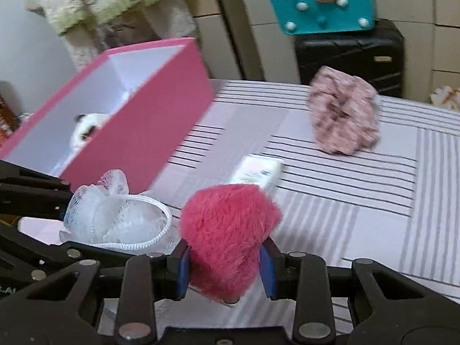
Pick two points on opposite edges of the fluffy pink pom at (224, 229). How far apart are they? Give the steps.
Actual span ≈ 5.5 cm
Endpoints: (200, 293), (243, 183)
Span in pixels = sqrt((243 - 200)^2 + (293 - 183)^2) = 118 px
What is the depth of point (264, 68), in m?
1.211
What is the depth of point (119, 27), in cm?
136.2
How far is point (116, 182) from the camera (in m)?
0.180
